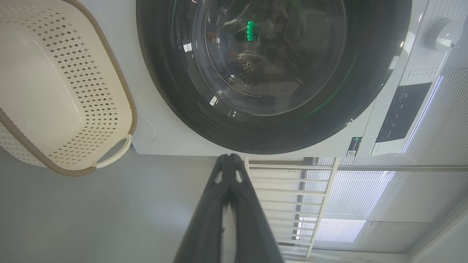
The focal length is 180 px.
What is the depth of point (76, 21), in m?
0.312
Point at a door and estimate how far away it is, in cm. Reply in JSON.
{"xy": [270, 127], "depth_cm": 41.0}
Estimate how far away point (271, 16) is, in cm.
34.2
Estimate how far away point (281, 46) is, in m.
0.366
